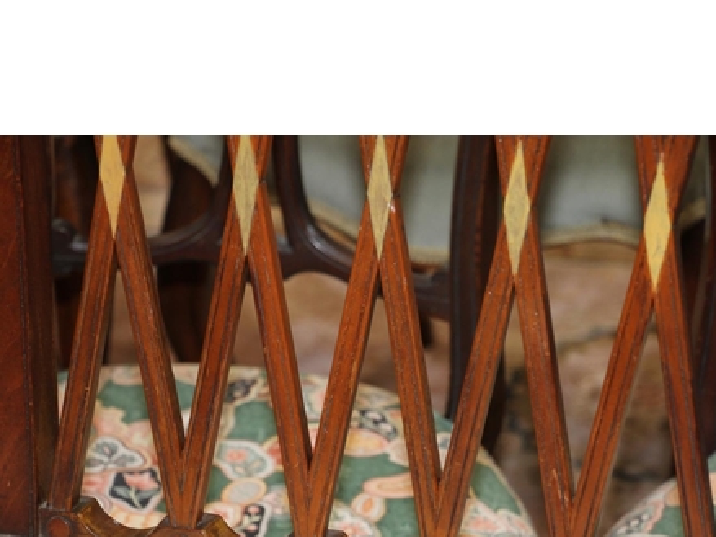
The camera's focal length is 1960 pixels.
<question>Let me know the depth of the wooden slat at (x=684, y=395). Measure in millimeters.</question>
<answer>1071mm</answer>
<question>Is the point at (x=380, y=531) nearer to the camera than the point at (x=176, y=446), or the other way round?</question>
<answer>the point at (x=176, y=446)</answer>
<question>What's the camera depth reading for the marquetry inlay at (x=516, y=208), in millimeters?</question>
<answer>1063mm</answer>
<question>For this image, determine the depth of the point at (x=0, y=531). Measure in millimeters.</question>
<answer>1235mm</answer>
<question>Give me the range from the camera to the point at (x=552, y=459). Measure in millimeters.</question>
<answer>1110mm</answer>
